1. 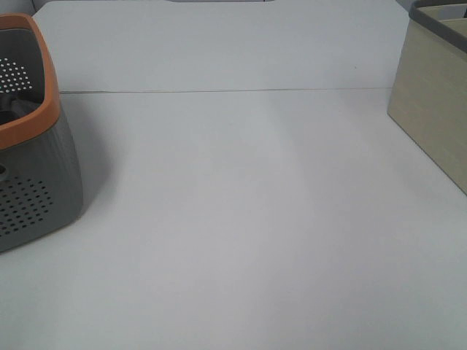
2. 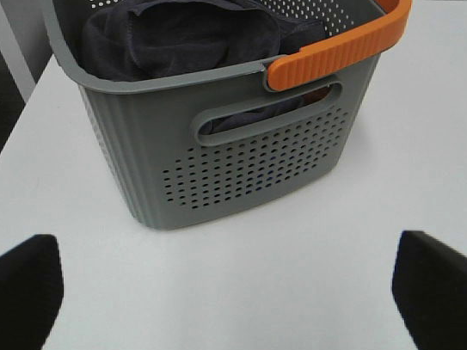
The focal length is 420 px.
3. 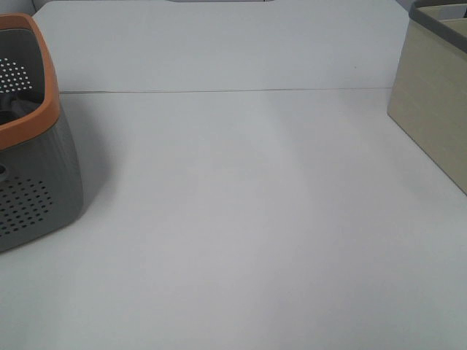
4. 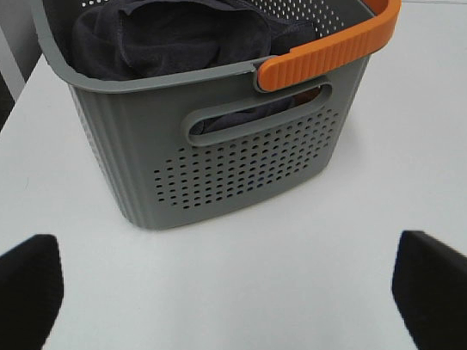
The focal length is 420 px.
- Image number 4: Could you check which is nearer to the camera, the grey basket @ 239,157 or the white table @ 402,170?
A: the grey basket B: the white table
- A
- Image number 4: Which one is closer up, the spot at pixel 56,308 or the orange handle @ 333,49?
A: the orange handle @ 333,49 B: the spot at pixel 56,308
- B
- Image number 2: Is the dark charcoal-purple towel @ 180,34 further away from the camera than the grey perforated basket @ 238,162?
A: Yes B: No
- A
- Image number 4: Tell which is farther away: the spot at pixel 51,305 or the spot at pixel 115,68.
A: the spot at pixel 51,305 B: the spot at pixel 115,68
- B
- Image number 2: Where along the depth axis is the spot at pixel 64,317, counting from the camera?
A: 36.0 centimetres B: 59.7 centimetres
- A
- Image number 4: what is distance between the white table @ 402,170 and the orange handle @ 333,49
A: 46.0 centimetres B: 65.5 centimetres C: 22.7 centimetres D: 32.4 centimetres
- C
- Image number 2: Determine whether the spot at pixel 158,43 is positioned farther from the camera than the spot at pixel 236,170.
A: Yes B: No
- A
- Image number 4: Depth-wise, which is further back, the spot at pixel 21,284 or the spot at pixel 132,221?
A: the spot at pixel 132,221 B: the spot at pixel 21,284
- A
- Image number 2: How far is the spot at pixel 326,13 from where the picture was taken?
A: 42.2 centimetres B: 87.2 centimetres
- A
